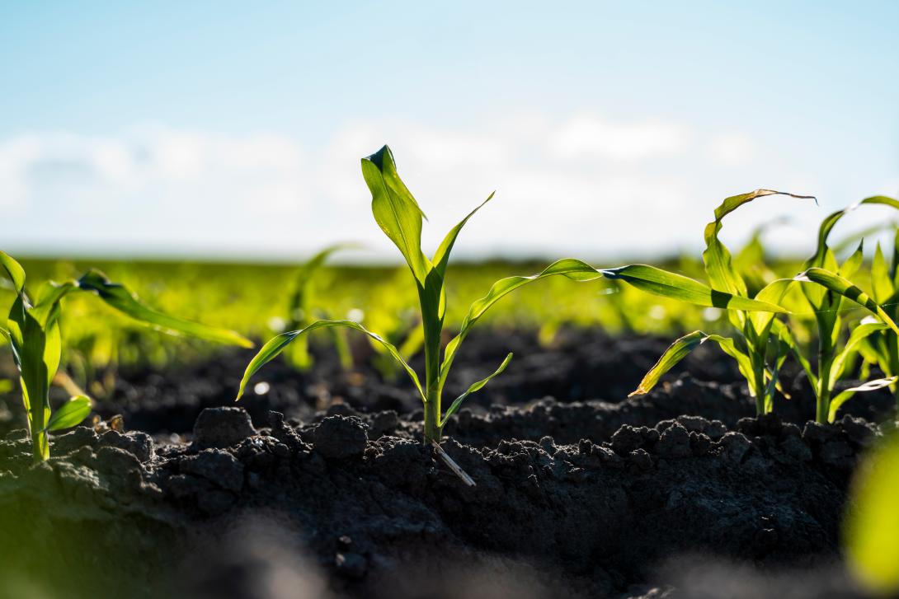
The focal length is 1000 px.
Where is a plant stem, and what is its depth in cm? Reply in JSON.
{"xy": [823, 382], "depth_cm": 43.3}
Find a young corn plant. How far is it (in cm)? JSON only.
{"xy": [430, 289], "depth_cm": 39.0}
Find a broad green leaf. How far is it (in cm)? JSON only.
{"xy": [291, 335], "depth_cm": 38.1}
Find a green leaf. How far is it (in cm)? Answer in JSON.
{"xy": [686, 289], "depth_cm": 39.0}
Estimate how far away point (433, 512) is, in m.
0.362
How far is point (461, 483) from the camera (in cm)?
37.1
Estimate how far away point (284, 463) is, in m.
0.367
